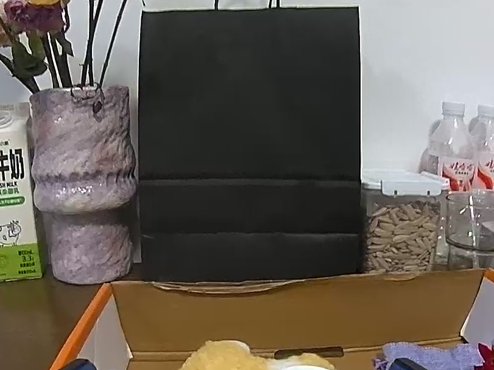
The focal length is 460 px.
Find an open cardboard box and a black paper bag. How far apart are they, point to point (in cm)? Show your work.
Open cardboard box: at (301, 312), depth ≈ 37.0 cm
Black paper bag: at (250, 136), depth ≈ 50.0 cm
Gap across the image ≈ 18.4 cm
Depth gap = 50.0 - 37.0 = 13.0 cm
Straight-line distance = √(gap across the image² + depth gap²) = √(18.4² + 13.0²) = 22.5 cm
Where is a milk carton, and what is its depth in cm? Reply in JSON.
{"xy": [9, 196], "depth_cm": 53.2}
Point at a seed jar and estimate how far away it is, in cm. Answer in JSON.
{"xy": [402, 227], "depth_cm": 52.9}
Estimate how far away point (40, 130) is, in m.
0.488
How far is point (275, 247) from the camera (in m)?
0.528
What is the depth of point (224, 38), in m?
0.475
